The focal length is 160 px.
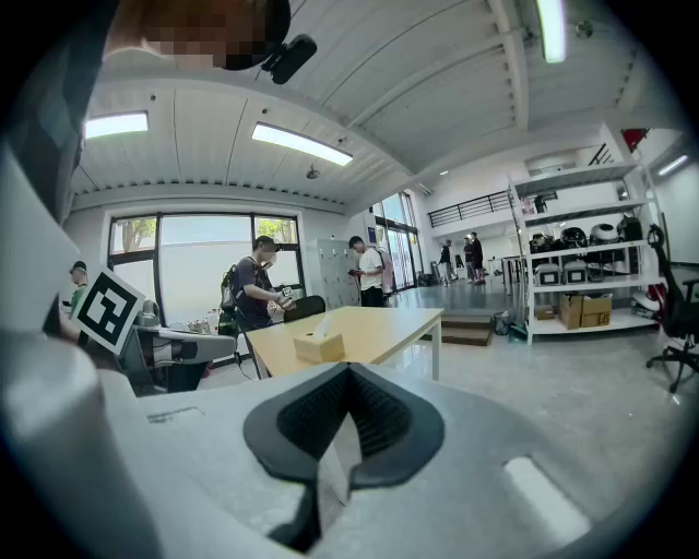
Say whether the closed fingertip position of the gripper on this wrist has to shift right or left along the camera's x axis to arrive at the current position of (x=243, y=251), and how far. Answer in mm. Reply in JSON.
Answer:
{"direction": "left", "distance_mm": 1885}

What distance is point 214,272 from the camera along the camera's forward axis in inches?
87.94

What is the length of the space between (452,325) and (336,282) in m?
2.038

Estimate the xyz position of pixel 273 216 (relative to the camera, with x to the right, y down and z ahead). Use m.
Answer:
(-1.524, -1.243, 2.927)

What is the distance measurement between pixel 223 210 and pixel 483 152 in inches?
163.94

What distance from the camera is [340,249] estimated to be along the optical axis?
311.9 cm

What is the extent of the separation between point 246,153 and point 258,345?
2.302 meters

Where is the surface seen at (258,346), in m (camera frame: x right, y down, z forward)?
(-0.498, 0.354, 0.778)

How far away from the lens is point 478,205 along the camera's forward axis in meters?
3.843

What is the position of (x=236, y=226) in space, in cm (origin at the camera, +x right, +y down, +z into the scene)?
(-202.1, -94.6, 247.7)

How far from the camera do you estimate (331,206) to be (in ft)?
11.342

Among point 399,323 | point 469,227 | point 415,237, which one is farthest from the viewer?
point 415,237

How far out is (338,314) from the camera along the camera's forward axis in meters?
1.298

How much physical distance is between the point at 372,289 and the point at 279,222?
2.257 meters

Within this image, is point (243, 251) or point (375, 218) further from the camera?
point (375, 218)

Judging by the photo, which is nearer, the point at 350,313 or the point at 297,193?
the point at 350,313

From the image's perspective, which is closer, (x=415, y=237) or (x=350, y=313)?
(x=350, y=313)

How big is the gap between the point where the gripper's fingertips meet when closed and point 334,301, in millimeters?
2886

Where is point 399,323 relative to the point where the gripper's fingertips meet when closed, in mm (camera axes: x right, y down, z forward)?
(264, 182, 753)

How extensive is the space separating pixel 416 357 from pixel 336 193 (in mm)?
3222

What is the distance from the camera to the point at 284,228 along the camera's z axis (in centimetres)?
308.5

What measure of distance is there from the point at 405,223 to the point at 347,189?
2.840 meters

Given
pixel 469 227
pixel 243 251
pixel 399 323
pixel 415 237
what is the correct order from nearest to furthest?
pixel 399 323, pixel 243 251, pixel 469 227, pixel 415 237

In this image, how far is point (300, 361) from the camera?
1.867 ft

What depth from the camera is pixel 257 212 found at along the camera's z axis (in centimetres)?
267.8

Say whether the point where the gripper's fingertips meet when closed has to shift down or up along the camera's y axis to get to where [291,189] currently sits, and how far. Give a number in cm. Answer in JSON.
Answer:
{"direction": "up", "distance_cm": 171.3}

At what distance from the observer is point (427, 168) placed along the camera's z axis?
7.388 ft
